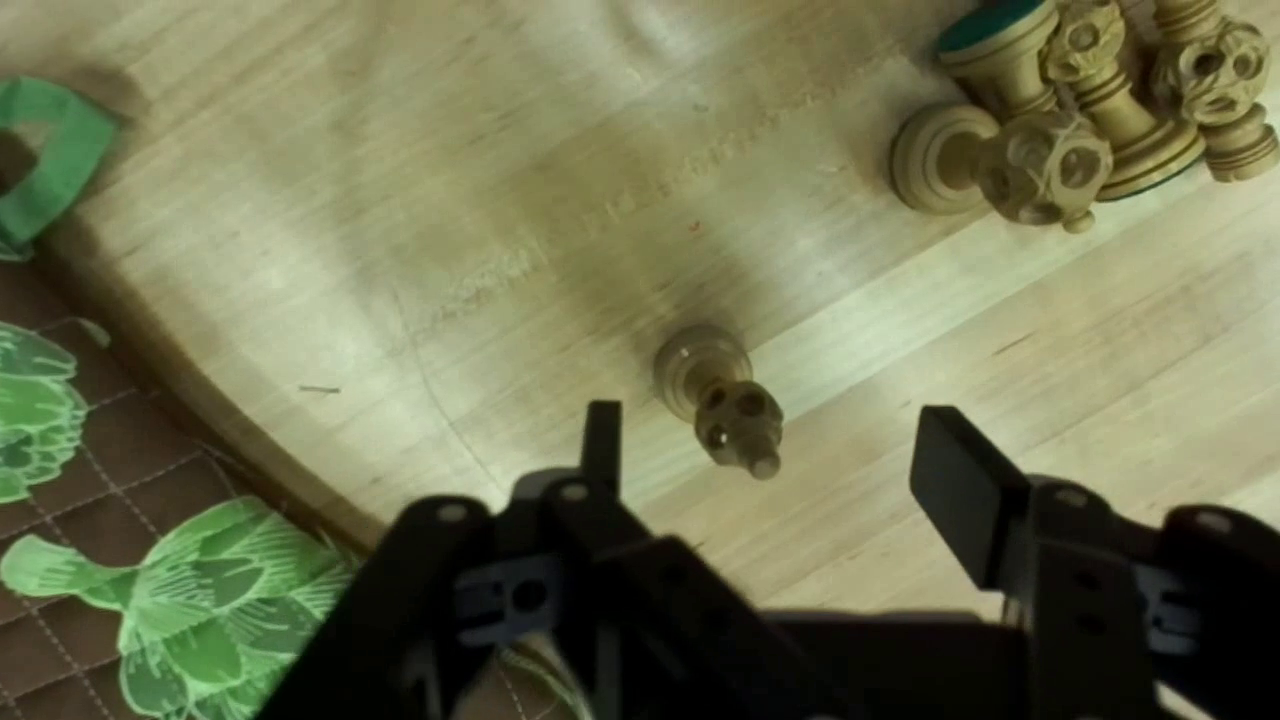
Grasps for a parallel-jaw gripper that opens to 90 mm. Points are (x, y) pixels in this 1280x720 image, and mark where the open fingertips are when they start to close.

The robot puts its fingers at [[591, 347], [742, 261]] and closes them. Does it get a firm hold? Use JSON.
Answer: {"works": false, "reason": "misses"}

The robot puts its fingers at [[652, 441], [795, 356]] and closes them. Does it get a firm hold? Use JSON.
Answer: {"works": true}

